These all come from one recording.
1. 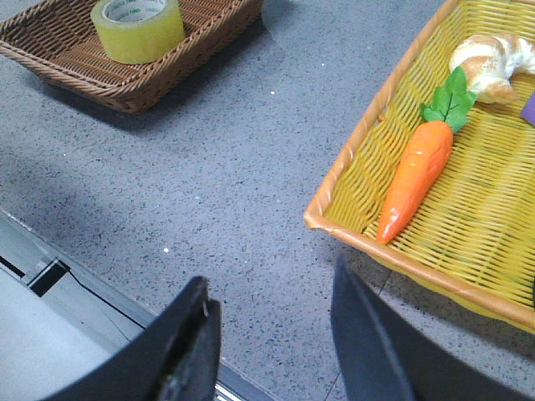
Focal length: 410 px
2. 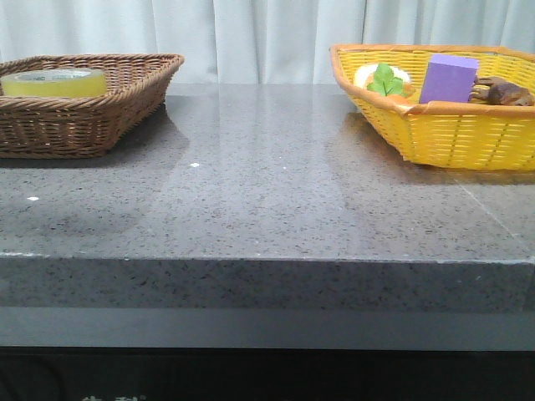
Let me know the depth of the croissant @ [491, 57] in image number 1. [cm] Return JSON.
{"answer_cm": 42.2}
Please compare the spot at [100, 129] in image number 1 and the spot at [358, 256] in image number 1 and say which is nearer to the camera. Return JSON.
{"answer": "spot at [358, 256] in image number 1"}
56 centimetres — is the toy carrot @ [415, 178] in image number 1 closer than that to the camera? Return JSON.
{"answer": true}
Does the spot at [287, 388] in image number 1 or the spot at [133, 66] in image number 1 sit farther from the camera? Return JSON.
{"answer": "spot at [133, 66] in image number 1"}
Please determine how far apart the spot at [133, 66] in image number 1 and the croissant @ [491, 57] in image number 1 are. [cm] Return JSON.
{"answer_cm": 41.6}
